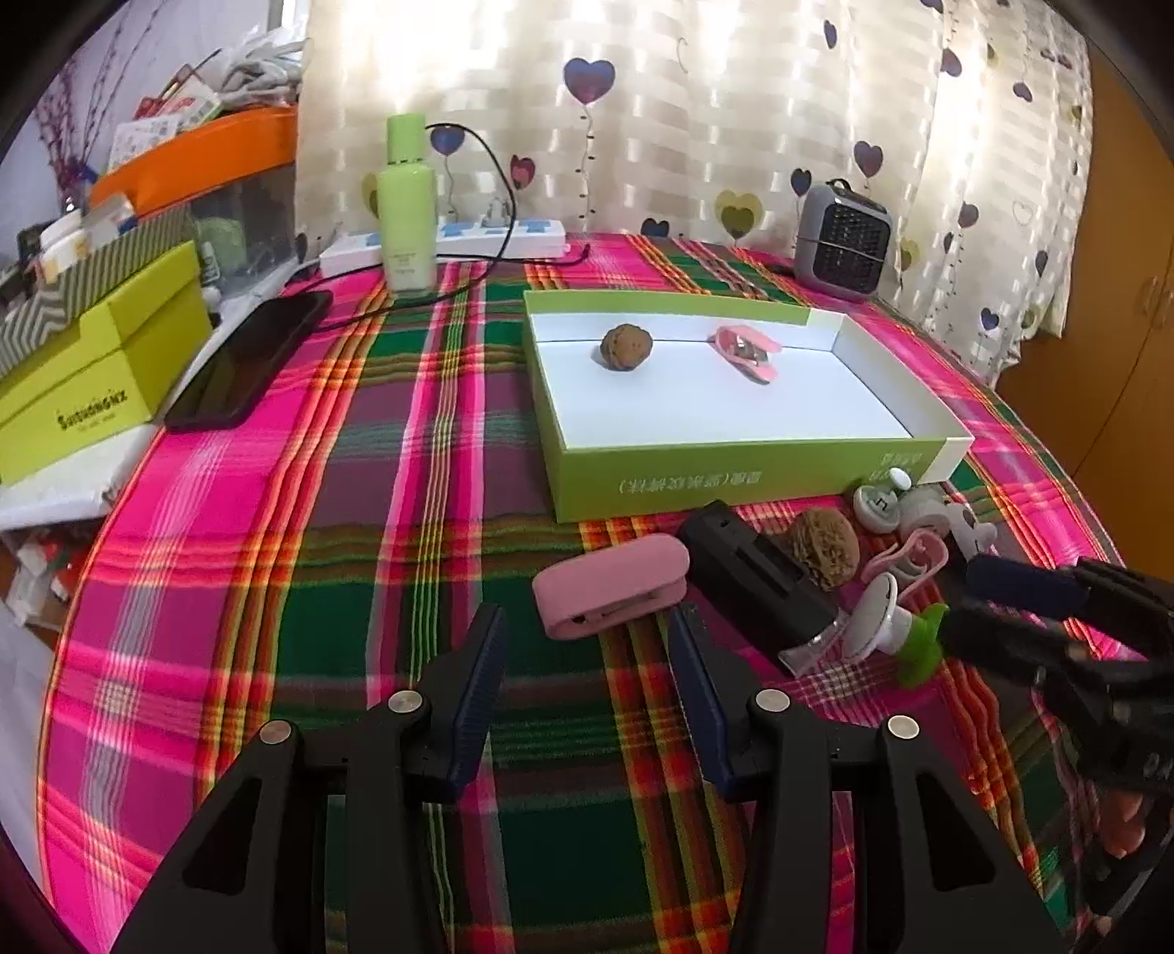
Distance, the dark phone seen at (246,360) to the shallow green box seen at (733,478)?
They're about 11.9 inches apart.
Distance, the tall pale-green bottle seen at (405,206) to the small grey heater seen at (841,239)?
They're about 17.3 inches apart.
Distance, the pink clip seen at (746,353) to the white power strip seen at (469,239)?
They're about 11.3 inches apart.
